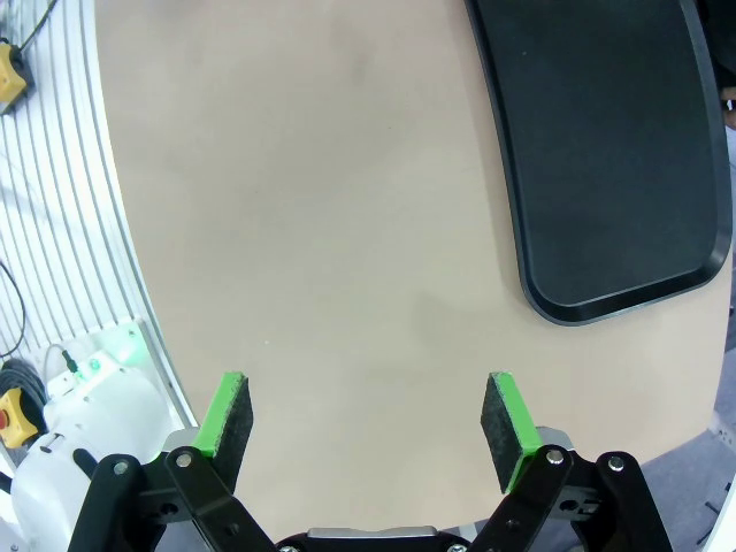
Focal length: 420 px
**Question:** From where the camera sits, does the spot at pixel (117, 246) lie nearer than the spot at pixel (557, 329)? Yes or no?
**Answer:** No.

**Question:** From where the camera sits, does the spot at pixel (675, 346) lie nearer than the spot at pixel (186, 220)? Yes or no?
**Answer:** No.

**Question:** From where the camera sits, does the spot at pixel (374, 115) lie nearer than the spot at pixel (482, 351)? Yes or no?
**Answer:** Yes.

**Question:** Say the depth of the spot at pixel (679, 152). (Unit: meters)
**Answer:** ~0.305 m.

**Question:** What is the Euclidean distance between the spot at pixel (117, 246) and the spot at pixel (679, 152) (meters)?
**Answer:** ~0.637 m.

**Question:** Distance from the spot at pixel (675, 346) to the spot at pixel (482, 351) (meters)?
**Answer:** ~0.236 m.

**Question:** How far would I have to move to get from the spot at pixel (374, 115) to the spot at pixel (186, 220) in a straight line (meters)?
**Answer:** ~0.173 m.

